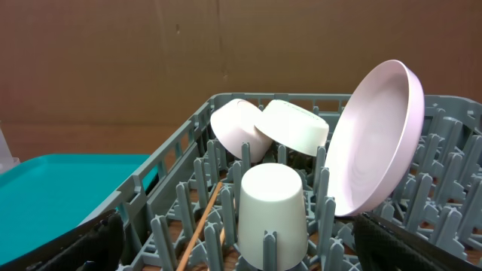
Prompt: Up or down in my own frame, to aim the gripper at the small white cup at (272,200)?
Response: Down

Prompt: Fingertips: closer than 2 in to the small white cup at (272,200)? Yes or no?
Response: No

